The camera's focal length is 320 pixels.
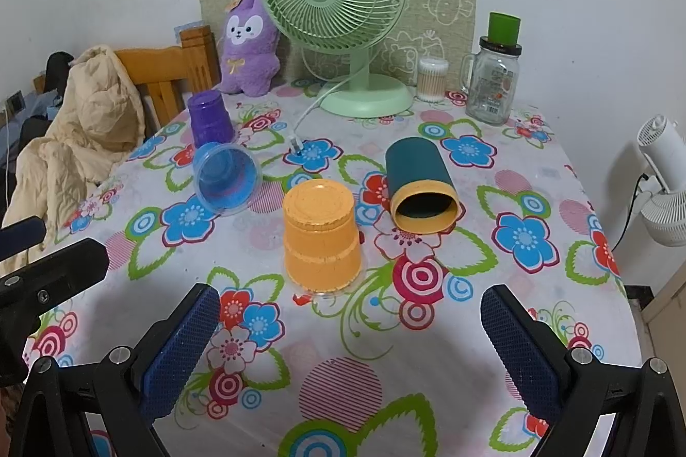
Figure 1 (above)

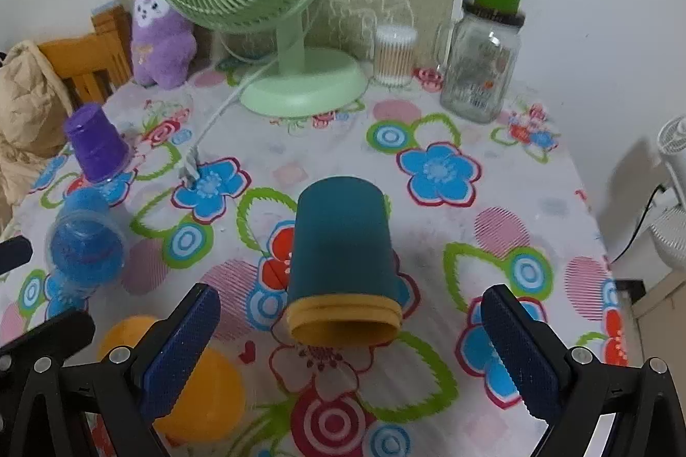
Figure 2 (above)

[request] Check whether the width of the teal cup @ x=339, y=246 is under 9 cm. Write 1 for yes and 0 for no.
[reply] 1
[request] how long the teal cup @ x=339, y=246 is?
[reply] about 11.5 cm
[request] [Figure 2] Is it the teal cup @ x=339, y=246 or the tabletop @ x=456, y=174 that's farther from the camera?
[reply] the tabletop
